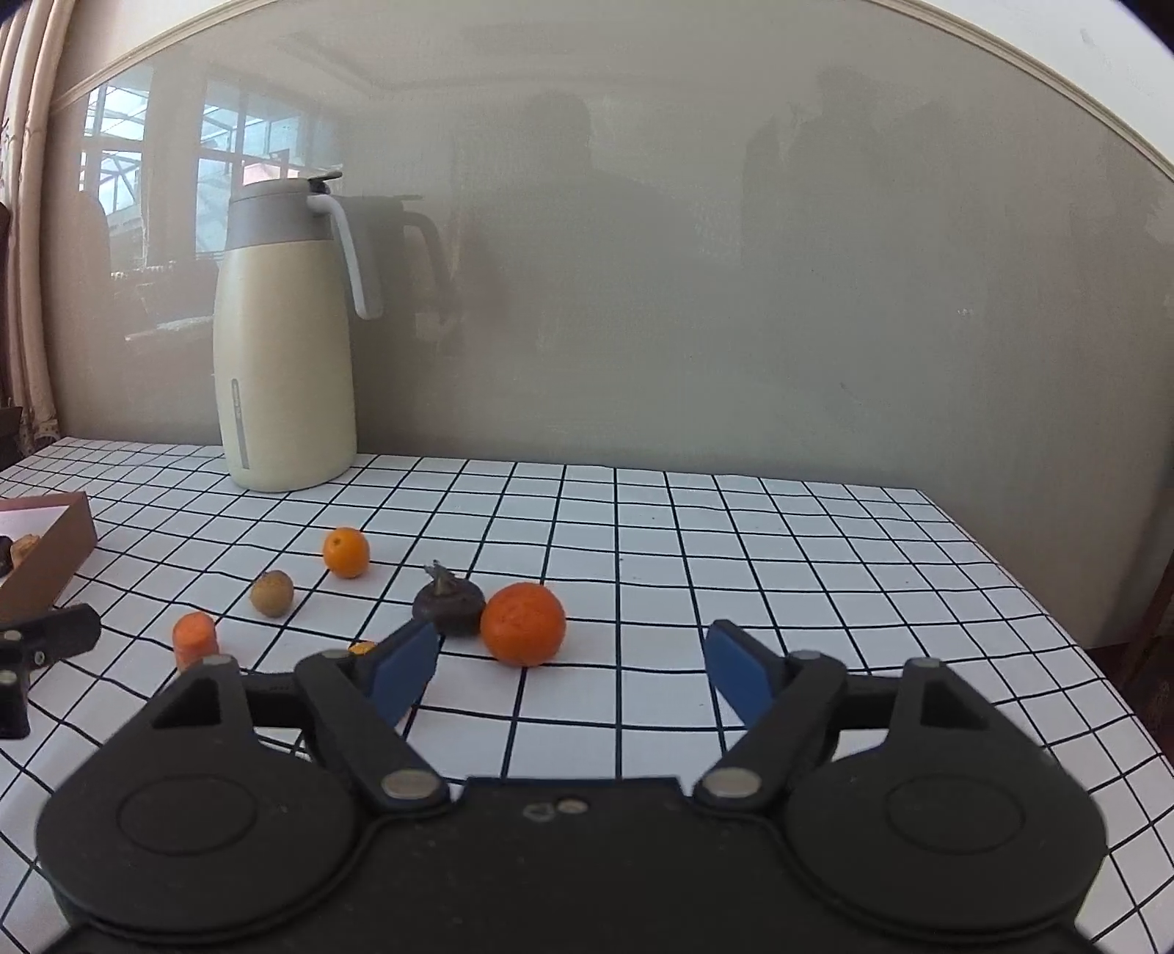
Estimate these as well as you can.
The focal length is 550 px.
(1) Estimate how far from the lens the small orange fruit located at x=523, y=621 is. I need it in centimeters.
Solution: Approx. 26 centimeters.
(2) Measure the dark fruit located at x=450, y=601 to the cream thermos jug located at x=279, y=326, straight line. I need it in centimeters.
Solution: Approx. 28 centimeters.
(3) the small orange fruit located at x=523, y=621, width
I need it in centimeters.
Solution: Approx. 4 centimeters.
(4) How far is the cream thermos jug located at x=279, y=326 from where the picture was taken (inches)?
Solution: Approx. 15 inches.
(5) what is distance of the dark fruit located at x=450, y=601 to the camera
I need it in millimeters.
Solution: Approx. 282 millimeters.
